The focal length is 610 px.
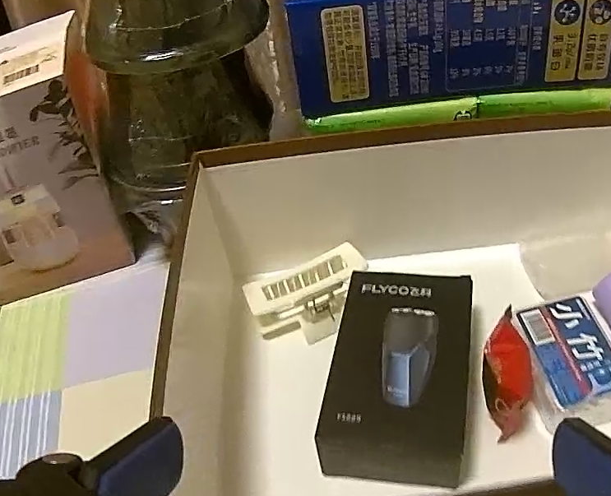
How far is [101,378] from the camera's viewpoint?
412 mm

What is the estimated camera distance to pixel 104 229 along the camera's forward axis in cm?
46.0

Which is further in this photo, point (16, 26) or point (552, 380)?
point (16, 26)

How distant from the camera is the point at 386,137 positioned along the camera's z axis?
0.38 meters

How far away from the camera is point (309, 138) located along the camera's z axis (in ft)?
1.25

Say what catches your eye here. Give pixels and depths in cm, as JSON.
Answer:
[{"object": "white-lined box", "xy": [439, 181], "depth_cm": 40.6}, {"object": "hair clip", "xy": [303, 292], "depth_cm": 40.5}]

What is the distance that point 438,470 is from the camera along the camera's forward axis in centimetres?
30.2

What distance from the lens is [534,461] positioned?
0.32 meters

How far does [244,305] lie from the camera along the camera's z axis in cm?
43.6

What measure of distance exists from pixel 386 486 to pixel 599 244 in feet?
0.82

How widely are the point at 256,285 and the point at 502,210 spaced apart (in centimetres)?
18.2

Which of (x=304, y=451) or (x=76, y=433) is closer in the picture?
(x=304, y=451)

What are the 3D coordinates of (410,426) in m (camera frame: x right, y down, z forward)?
(0.054, 0.093, 0.306)

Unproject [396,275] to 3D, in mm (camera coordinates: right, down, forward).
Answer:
(57, 17, 384)

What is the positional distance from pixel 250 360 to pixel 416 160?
172 mm

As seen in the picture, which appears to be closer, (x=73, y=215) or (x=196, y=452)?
(x=196, y=452)

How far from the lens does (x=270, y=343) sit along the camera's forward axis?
0.42 metres

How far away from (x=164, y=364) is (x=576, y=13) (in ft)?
1.17
